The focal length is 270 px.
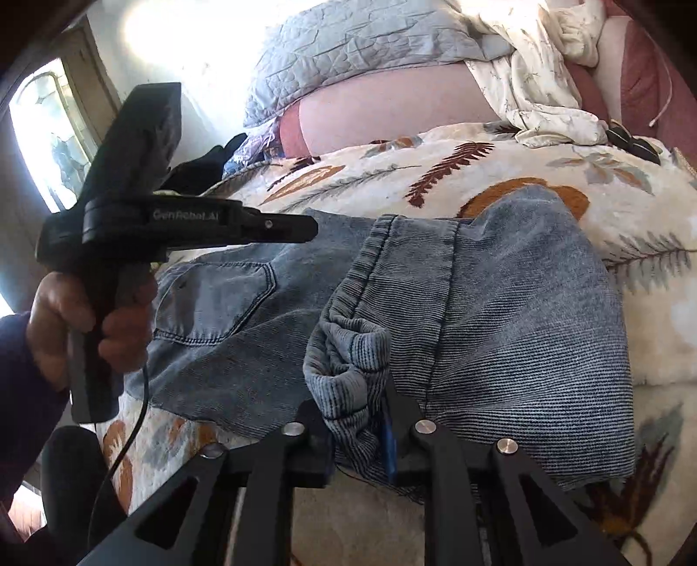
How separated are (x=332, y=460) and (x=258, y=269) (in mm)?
203

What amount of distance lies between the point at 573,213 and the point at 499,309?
0.547ft

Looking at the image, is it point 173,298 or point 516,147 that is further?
point 516,147

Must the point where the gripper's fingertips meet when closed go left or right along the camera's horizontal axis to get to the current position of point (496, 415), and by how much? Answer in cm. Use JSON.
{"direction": "right", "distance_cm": 5.4}

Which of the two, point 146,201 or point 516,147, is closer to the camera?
point 146,201

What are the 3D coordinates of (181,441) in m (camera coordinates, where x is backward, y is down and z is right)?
(-0.152, 0.102, -0.129)

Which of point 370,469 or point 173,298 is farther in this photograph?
point 173,298

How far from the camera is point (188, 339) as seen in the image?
197 mm

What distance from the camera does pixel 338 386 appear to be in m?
0.088

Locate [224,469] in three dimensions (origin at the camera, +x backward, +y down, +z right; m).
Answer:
(-0.059, 0.046, -0.036)

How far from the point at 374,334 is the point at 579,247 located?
11.8 cm

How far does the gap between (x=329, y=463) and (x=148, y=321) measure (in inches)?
5.16

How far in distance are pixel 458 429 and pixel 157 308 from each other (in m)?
0.264

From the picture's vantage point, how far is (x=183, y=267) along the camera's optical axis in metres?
0.262

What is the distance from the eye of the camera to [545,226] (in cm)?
12.0

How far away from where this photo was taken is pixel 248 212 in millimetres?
123

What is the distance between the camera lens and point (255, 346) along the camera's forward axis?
163 millimetres

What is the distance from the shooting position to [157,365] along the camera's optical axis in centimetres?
18.1

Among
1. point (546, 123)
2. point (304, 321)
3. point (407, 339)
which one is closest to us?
point (407, 339)

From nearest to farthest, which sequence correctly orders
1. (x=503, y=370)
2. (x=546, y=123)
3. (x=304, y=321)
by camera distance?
(x=503, y=370), (x=304, y=321), (x=546, y=123)

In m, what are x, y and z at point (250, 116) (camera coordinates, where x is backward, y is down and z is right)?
(-0.544, -0.509, -0.273)

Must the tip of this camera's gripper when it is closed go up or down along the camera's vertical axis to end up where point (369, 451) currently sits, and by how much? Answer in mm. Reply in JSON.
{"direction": "down", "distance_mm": 18}

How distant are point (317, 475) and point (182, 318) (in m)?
0.205

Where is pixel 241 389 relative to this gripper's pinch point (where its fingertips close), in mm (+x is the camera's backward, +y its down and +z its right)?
(-15, 13, -67)

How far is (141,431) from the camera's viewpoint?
6.74 inches

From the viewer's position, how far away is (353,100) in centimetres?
45.7

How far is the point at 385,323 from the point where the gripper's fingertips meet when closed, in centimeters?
3.4
